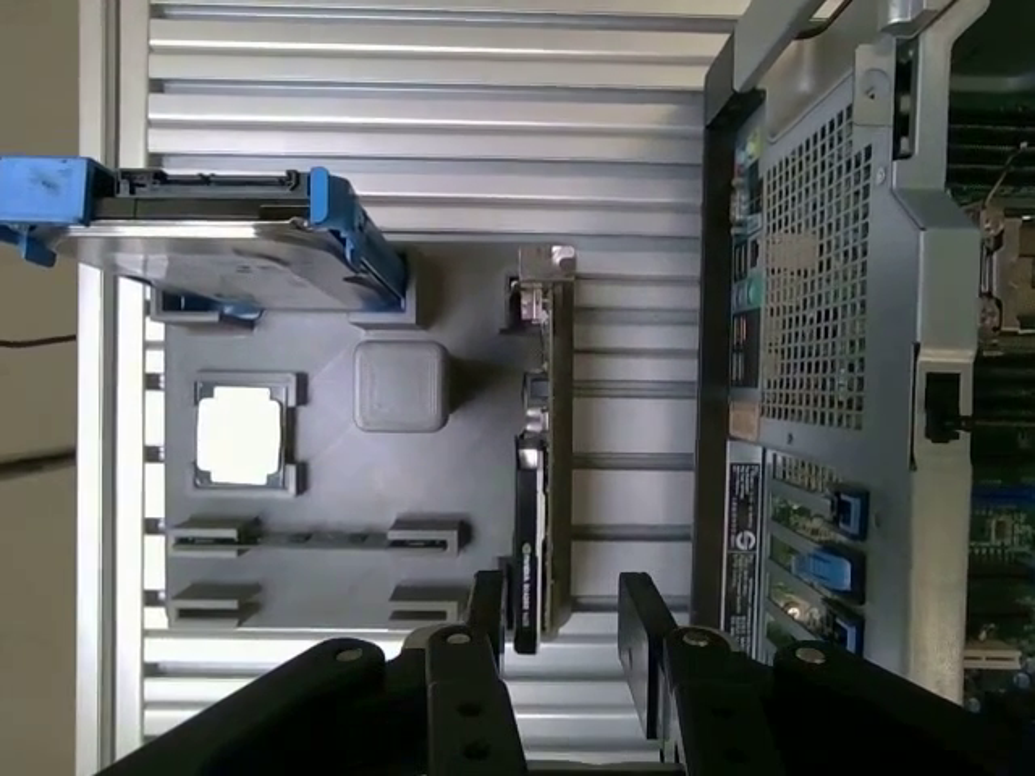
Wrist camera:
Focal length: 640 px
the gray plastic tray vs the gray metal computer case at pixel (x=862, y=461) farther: The gray plastic tray.
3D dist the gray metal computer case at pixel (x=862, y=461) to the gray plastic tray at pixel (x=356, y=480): 24.0 cm.
